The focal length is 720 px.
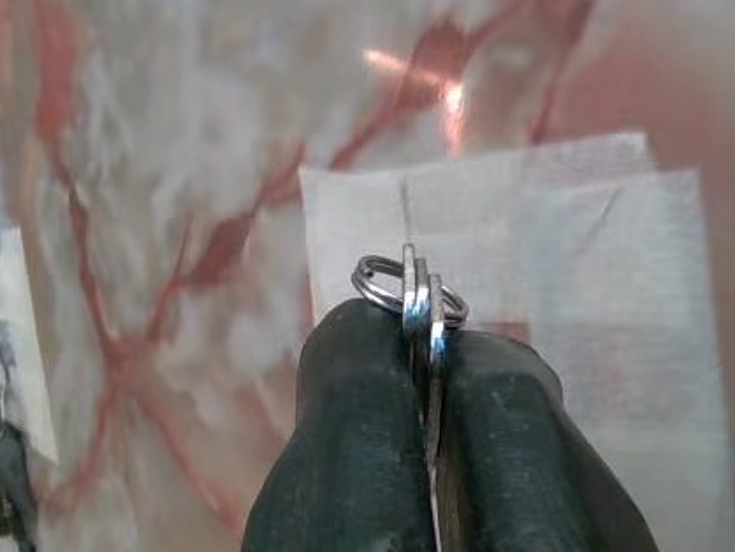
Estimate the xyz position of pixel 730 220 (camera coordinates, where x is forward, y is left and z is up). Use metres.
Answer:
(0.110, -0.056, 0.009)

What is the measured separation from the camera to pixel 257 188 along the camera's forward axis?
0.20 m

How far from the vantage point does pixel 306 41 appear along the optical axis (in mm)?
174

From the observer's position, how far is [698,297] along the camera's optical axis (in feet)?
0.38

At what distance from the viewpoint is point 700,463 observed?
0.12 meters

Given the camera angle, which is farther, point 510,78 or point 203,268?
point 203,268

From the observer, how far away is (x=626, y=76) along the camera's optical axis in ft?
0.39

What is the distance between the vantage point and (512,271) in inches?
5.49

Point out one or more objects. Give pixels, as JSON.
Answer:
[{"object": "silver key ring", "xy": [410, 292]}]

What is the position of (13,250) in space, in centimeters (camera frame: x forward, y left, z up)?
(33.6, 16.7, 1.2)

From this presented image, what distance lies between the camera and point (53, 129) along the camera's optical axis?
287mm

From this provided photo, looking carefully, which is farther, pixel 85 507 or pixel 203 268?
pixel 85 507

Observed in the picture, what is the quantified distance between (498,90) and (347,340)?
0.07 m

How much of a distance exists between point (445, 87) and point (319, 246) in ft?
0.17

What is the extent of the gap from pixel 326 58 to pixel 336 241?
43mm

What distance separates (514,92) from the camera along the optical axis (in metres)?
0.14

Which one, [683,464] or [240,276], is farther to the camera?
[240,276]

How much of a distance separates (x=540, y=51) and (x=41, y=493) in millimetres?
327
